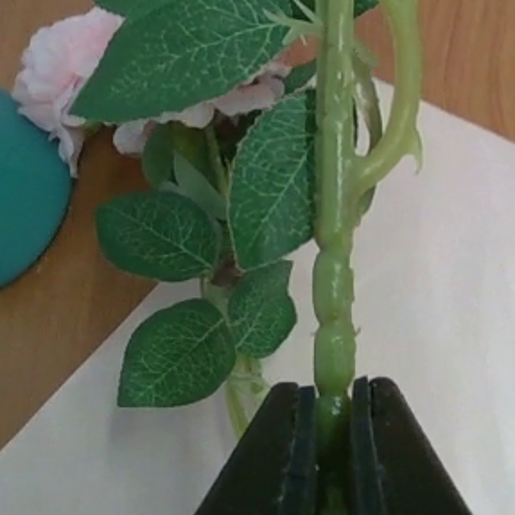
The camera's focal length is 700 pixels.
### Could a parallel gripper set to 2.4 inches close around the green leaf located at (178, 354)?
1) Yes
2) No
1) Yes

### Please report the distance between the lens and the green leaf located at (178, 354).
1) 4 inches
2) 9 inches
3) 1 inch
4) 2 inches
2) 9 inches

